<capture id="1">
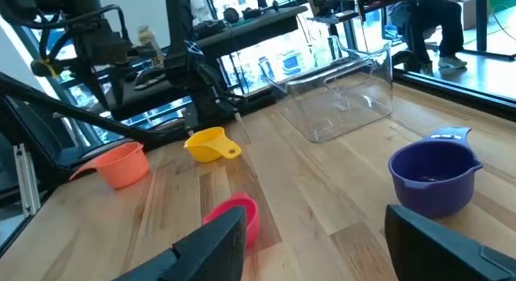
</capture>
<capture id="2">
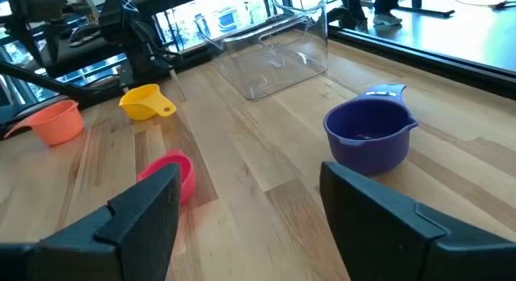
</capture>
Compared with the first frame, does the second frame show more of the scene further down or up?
down
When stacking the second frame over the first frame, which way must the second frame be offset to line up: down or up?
down
